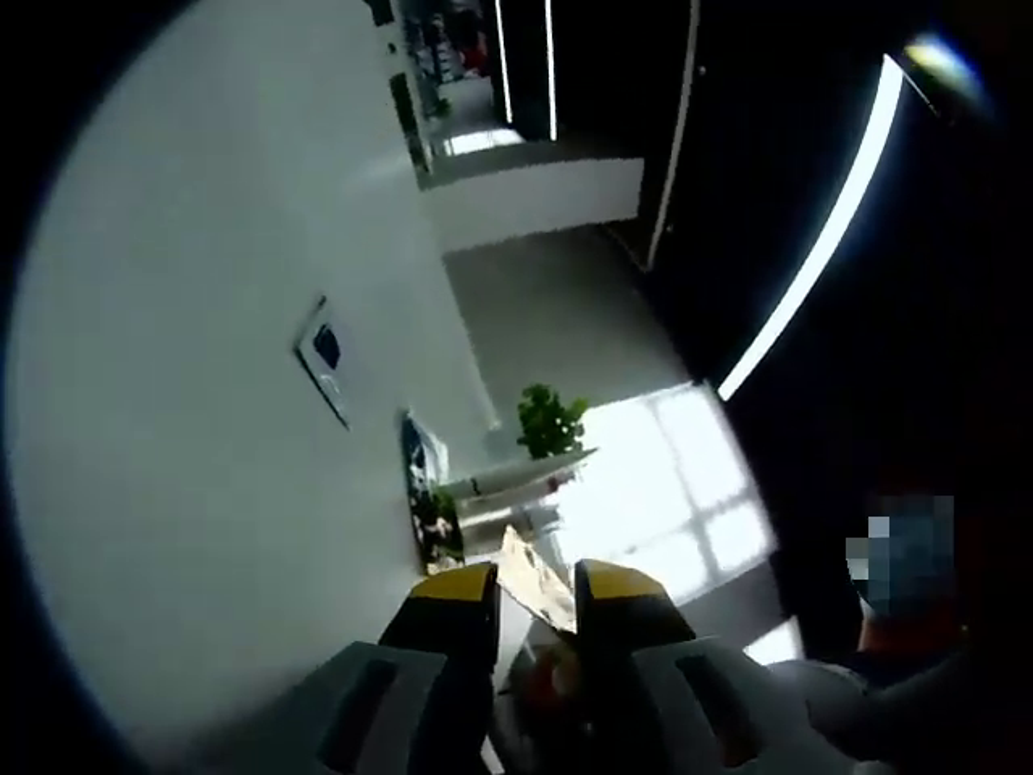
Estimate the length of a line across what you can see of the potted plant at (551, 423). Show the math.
True size ≈ 23.2 cm
Endpoints: (519, 418), (583, 429)
Size in pixels = √((583 − 519)² + (429 − 418)²) = 65 px
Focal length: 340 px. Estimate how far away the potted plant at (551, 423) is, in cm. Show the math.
Depth = focal length × true size / size in pixels = 340 × 23.2 / 65 = 121.4 cm
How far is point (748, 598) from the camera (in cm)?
203.3
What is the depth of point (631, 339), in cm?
293.7
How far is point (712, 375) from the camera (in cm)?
278.8
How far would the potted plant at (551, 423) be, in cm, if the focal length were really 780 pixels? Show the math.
Depth = focal length × true size / size in pixels = 780 × 23.2 / 65 = 278.4 cm
